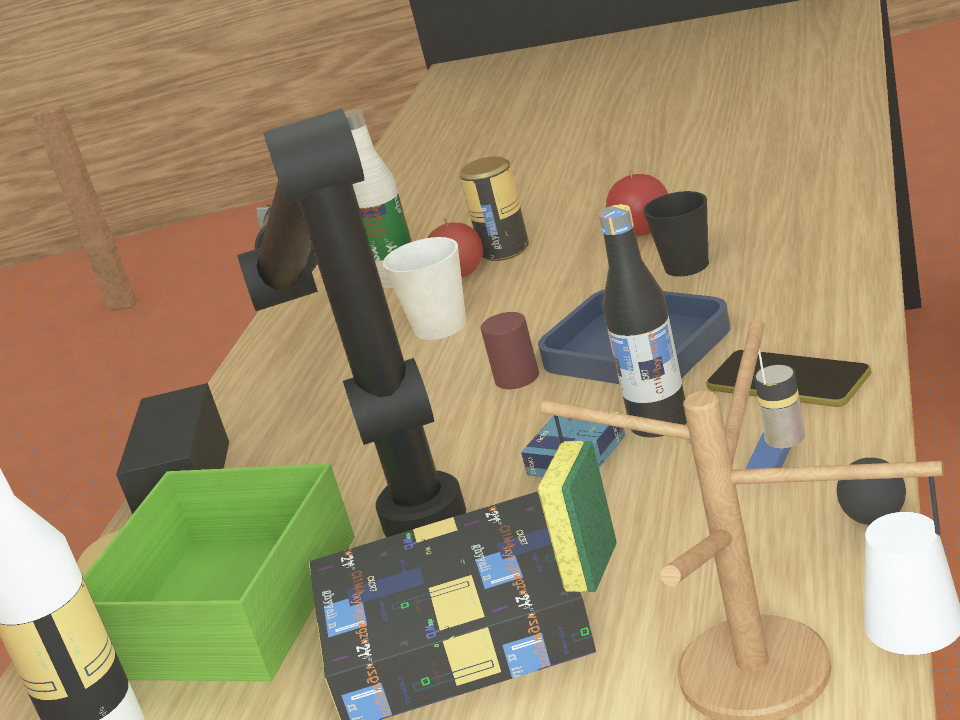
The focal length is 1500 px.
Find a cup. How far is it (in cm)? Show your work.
Pixel: (429, 286)
Opposite edges: (418, 240), (431, 339)
Apparent size = sqrt((431 - 418)**2 + (339 - 240)**2) = 100 px
Physical size ~ 12.4 cm
Distance from the camera = focal length * physical size / apparent size = 1500 * 12.4 / 100 = 186.0 cm
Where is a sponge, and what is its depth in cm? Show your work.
Pixel: (577, 516)
Opposite edges: (560, 445), (595, 591)
Apparent size = sqrt((595 - 560)**2 + (591 - 445)**2) = 150 px
Physical size ~ 10.7 cm
Distance from the camera = focal length * physical size / apparent size = 1500 * 10.7 / 150 = 107.0 cm
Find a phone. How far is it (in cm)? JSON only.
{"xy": [811, 377], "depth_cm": 148.5}
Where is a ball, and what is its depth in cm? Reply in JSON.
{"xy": [870, 495], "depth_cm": 123.3}
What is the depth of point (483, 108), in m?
2.520
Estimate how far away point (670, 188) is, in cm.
201.9
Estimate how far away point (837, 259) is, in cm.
171.6
